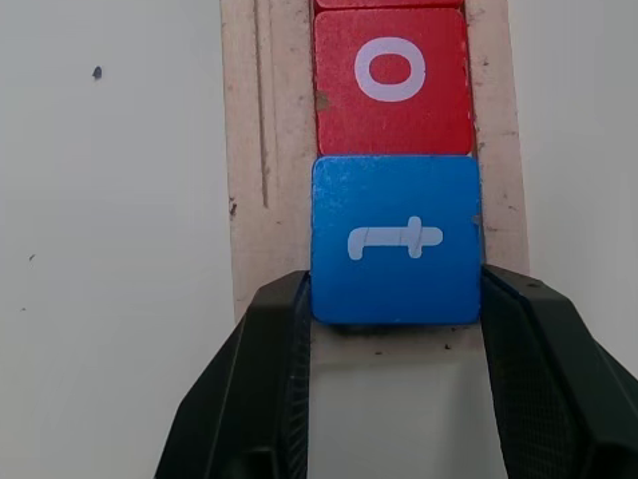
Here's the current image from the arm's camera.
What distance is pixel column 367, row 317 from the camera at?
A) 1.8 inches
B) 3.6 inches
C) 15.5 inches
D) 7.5 inches

B

Need depth of pixel column 284, row 48 from the camera.
A) 4.6 inches
B) 2.4 inches

A

Let me know whether pixel column 134, row 62 is farther from the camera than 7.2 inches.
A) Yes
B) No

B

From the camera, how far is pixel column 432, row 291?
A) 6.4 inches
B) 3.6 inches

B

depth check: pixel column 397, row 158 vs pixel column 519, row 248, which is farther
A) pixel column 519, row 248
B) pixel column 397, row 158

A

What distance is pixel column 203, row 186 from the camera at?
A) 9.4 inches
B) 4.6 inches

B

How far do you reckon pixel column 284, row 48 is from pixel column 203, row 186?
A) 3.0 inches
B) 13.4 inches
C) 6.3 inches
D) 1.4 inches

D

